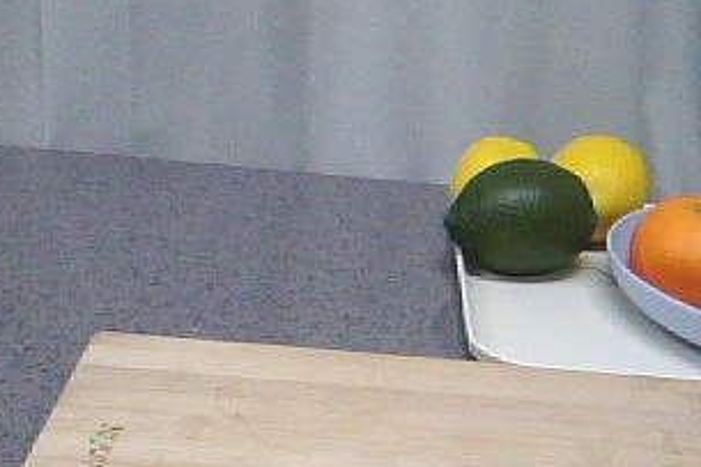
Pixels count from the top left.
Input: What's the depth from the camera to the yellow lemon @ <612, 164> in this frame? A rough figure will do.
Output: About 71 centimetres.
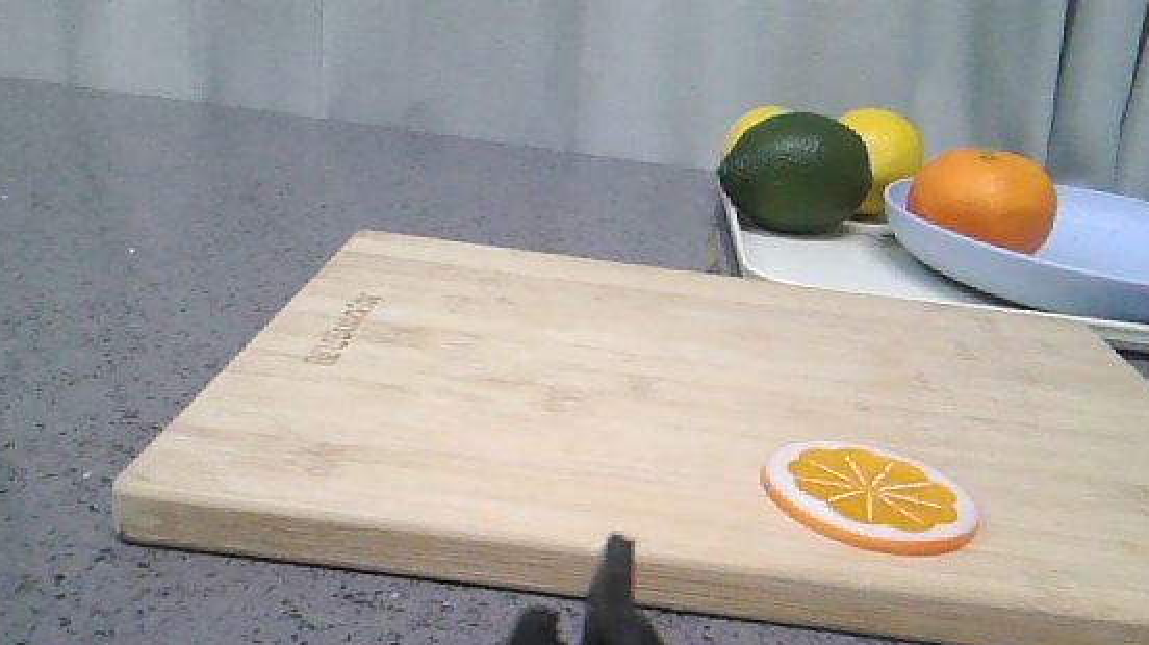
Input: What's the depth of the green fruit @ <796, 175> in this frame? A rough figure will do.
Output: About 57 centimetres.
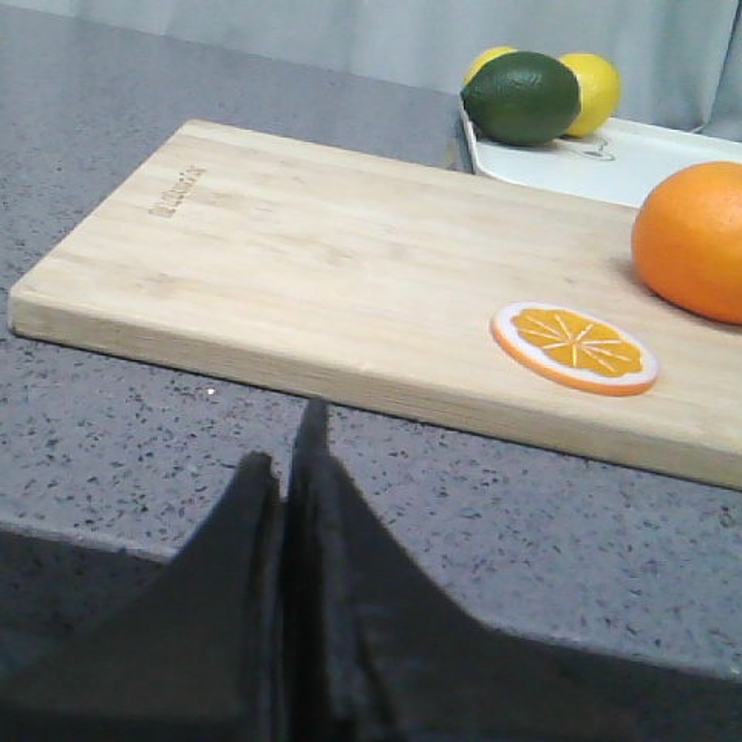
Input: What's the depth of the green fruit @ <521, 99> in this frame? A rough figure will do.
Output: About 55 centimetres.
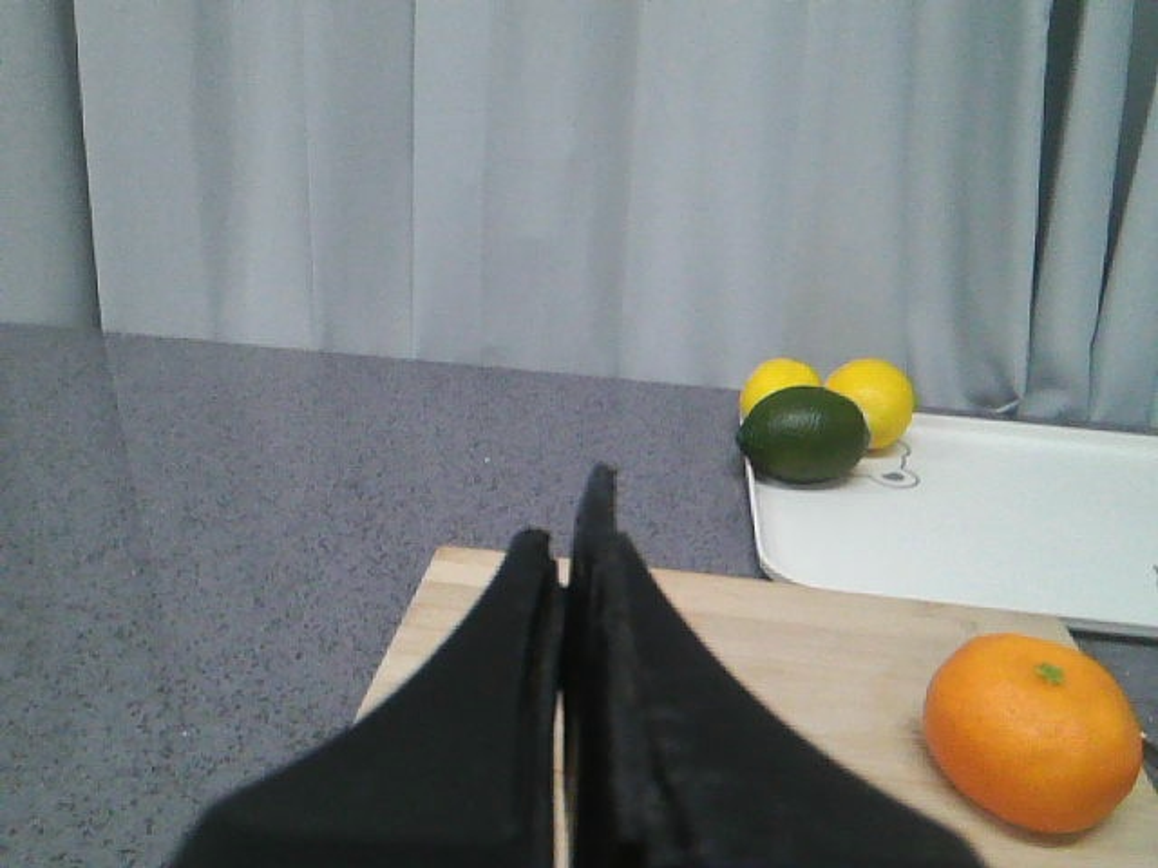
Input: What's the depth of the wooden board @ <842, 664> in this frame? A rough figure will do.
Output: About 42 centimetres.
